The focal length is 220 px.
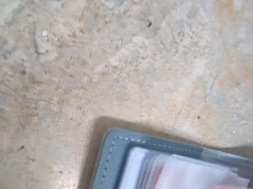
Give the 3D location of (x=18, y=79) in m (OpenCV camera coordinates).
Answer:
(-0.037, -0.005, 0.069)

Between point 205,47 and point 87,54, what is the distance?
0.194ft

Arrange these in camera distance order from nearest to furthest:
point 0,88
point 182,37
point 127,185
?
point 0,88
point 127,185
point 182,37

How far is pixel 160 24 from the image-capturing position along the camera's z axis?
0.102 meters

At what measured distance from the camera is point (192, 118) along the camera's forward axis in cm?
11.8

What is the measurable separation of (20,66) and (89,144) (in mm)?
39

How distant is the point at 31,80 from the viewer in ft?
0.236

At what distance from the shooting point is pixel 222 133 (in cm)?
13.1

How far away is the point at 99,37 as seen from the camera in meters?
0.086

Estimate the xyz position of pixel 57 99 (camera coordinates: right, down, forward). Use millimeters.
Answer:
(-26, 1, 78)

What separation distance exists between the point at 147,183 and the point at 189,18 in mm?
69

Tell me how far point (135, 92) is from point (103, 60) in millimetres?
20

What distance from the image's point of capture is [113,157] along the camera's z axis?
8.7 centimetres

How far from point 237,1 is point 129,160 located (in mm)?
86

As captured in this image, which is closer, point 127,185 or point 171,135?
point 127,185

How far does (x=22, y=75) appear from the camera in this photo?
0.231 feet

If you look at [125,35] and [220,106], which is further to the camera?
[220,106]

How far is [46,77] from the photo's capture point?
2.96 inches

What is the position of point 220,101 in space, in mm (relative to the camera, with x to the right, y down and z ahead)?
(45, 5, 127)

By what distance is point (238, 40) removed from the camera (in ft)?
0.424

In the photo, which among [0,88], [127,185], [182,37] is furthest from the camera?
[182,37]

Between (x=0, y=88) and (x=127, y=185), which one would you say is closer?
(x=0, y=88)
